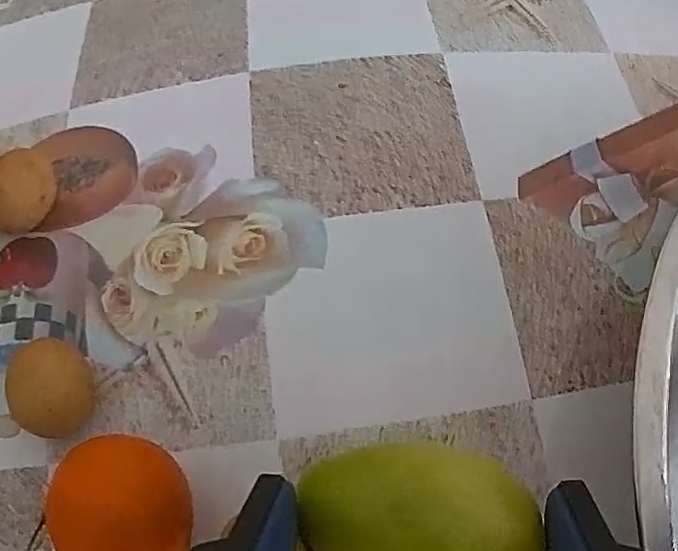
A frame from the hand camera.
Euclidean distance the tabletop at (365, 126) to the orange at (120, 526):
0.136 m
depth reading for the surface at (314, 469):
0.126 m
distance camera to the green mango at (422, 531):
0.108 m
